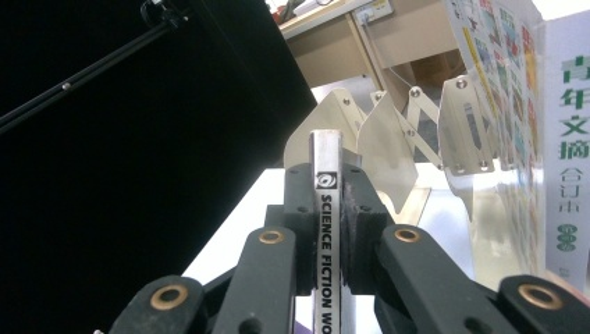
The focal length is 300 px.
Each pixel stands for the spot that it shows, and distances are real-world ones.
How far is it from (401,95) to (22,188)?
5.909 feet

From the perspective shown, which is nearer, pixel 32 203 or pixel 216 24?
pixel 32 203

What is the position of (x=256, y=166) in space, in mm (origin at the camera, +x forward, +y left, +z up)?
(1701, 213, 7)

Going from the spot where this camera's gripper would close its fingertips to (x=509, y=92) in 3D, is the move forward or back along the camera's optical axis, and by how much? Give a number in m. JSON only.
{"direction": "forward", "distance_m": 0.078}

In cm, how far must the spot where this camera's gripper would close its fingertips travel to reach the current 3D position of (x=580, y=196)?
11.4

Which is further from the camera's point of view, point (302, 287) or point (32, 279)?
point (32, 279)

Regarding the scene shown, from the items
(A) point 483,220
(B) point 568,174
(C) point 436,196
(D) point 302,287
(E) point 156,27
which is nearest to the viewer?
(D) point 302,287

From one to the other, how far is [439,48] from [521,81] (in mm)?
1485

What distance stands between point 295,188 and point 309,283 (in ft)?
0.087

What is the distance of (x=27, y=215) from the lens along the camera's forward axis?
99.3 centimetres

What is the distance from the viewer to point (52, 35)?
3.471 feet

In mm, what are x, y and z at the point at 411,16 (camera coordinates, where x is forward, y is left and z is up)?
(1376, -532, 694)

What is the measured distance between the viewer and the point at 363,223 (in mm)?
77

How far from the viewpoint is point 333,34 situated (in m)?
1.611

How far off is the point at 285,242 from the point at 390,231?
0.026 meters

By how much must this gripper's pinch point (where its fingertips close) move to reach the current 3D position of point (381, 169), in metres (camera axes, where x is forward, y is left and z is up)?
(0.237, -0.092, 0.005)

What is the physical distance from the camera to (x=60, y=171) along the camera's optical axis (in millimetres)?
1055

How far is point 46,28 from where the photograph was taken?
3.434ft

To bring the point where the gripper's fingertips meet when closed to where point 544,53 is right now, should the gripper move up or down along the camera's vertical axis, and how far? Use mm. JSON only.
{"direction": "up", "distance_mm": 44}

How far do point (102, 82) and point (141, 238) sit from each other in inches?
24.92

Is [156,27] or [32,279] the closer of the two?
[32,279]

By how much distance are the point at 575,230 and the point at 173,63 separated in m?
1.464

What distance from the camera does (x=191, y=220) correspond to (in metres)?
1.407

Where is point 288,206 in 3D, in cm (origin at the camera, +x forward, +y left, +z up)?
(8.0, 0.2, -1.0)

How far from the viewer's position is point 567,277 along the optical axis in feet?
0.538

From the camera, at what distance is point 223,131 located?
1.532m

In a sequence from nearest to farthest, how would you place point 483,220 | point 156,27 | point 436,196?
point 483,220
point 436,196
point 156,27
